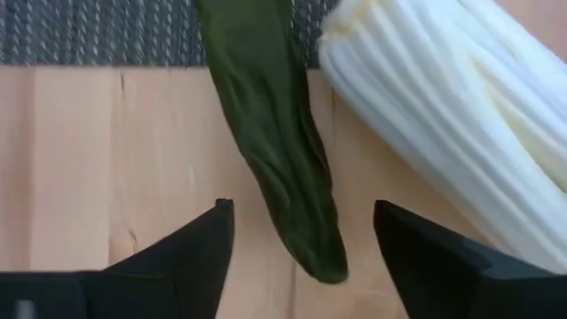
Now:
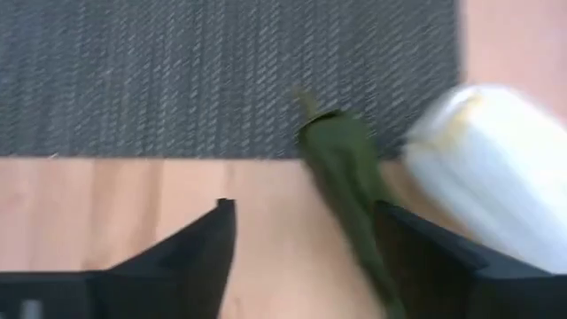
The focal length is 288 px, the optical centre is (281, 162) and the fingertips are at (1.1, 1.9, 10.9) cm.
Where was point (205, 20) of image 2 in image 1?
out of view
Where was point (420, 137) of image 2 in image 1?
[335, 20]
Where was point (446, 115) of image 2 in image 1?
out of view
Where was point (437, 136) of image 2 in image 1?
[352, 10]
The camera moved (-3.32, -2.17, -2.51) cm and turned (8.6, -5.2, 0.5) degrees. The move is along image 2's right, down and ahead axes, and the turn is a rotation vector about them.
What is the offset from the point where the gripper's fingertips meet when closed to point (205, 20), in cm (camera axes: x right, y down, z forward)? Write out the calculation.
In image 1: out of view, so can't triangulate
Depth by eye ≈ 18.7 cm
Right of the camera = (x - centre x) × depth / focal length = (205 - 281) × 18.7 / 288 = -4.9 cm
Down from the camera = (y - centre y) × depth / focal length = (20 - 162) × 18.7 / 288 = -9.2 cm
From the fingertips = (right, down, depth) - fingertips = (-4.9, -9.2, 18.7) - (1.1, 1.9, 10.9) = (-6.0, -11.1, 7.8) cm
Would the fingertips close on that exact spot? no
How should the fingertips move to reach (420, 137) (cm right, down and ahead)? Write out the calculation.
In image 1: (335, 20)
Lens distortion: small
Corrected for the turn = (335, 20) rotated by (-8.6, 5.2, -0.5) degrees = (358, 68)
Disparity in y = 68 - 137 = -69 px
Pixels from centre = 68 - 162 = -94 px
Depth = (focal length × move down - pixels from centre × move ahead) / disparity = (288 × (-2.17) - (-94) × (-2.51)) / (-69) = (-624.96 - 235.94) / (-69) = -860.9 / (-69) = 12.5 cm
Right of the camera = (x - centre x) × depth / focal length = (420 - 281) × 12.5 / 288 = 6.0 cm
Down from the camera = (y - centre y) × depth / focal length = (137 - 162) × 12.5 / 288 = -1.1 cm
From the fingertips = (right, down, depth) - fingertips = (6.0, -1.1, 12.5) - (1.1, 1.9, 10.9) = (4.9, -3.0, 1.6) cm
Would the fingertips close on that exact spot? no
